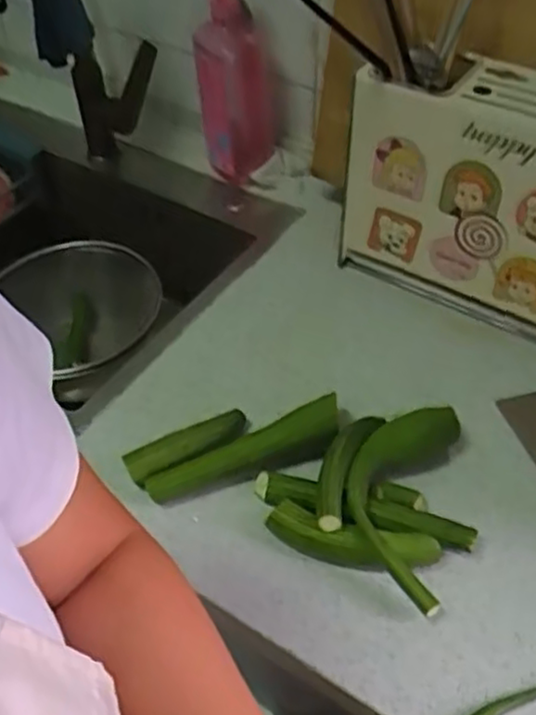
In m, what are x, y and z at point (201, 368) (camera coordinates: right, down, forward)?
(-0.073, 0.013, 0.776)

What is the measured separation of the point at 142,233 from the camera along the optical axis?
106.6 cm

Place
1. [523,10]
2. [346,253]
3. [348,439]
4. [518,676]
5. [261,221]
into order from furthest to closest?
[261,221] > [346,253] > [523,10] > [348,439] > [518,676]

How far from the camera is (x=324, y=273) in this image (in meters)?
0.904

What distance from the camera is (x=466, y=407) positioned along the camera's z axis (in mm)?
741

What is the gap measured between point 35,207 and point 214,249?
32.5 centimetres

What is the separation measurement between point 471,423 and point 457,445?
0.042 metres

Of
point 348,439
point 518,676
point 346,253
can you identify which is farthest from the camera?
point 346,253

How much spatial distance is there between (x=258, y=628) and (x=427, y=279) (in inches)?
17.48

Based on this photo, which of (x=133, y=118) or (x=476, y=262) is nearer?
(x=476, y=262)

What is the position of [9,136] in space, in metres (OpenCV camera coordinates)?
(-0.401, -0.336, 1.136)

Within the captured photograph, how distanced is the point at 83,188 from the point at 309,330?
0.475 metres

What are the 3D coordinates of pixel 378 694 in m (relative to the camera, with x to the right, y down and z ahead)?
(0.088, 0.266, 0.534)

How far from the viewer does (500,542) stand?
63.2 centimetres

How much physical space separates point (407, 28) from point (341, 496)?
16.75 inches

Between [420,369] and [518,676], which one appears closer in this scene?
[518,676]

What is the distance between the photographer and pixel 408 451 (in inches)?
26.42

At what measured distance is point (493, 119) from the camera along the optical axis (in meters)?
0.672

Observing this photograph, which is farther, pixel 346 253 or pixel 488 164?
pixel 346 253

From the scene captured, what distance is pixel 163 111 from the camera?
1.134 meters

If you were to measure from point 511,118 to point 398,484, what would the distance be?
339mm

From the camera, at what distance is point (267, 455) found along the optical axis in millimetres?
671

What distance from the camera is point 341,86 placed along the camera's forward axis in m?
0.751
